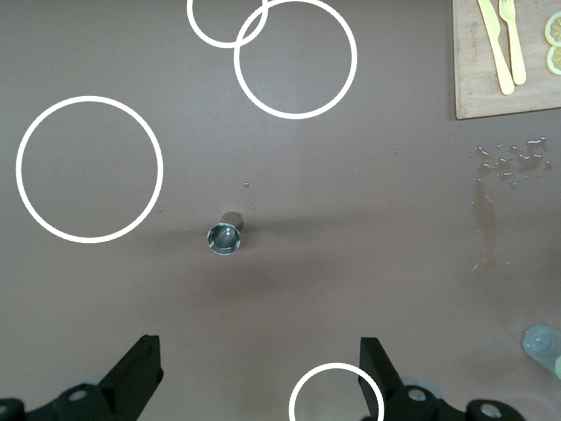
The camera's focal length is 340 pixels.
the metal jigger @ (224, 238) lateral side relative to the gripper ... Left
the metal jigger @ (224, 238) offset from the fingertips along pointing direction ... 14.1 inches
